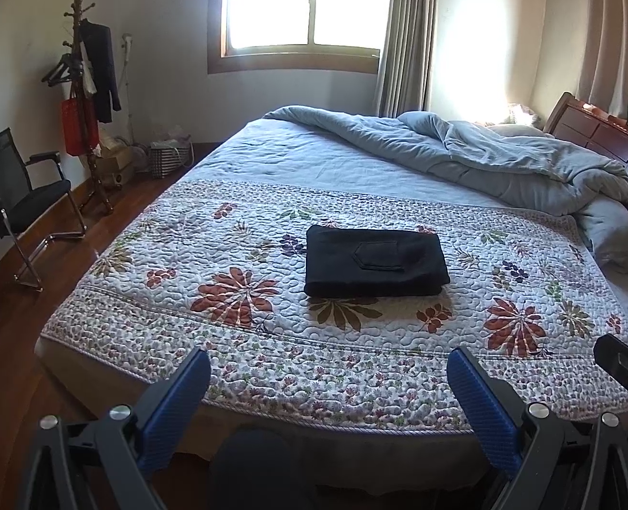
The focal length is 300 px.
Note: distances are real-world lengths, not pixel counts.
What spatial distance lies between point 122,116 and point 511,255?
9.938 feet

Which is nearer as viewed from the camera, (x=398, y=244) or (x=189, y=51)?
(x=398, y=244)

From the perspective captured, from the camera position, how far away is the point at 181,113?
2225 mm

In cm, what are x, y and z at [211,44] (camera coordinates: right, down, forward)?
(-85.4, -170.9, 183.5)

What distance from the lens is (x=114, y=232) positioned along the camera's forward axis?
160.5 centimetres

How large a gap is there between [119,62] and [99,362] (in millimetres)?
2644

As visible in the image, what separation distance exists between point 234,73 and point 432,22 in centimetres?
155.7

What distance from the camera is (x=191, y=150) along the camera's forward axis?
225.8 cm

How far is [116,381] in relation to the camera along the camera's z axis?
0.421 meters

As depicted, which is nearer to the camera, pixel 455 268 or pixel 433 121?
pixel 455 268

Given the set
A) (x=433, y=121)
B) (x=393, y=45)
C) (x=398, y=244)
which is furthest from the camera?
(x=393, y=45)

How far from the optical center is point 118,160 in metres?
1.974

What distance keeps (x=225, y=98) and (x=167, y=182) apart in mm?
836

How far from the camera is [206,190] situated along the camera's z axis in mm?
968

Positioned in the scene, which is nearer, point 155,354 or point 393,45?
point 155,354

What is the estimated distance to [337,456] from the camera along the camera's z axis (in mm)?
422

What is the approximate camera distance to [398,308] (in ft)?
1.879

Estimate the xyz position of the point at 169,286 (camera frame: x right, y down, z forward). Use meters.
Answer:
(-0.314, 0.065, 0.585)

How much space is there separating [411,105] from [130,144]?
96.64 inches

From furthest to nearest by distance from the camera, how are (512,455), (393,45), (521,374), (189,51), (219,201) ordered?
(189,51)
(393,45)
(219,201)
(521,374)
(512,455)

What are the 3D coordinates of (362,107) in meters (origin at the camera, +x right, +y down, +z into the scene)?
(0.367, -1.156, 2.074)

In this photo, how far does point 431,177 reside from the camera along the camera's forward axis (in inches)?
45.98

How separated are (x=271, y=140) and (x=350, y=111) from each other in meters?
1.005
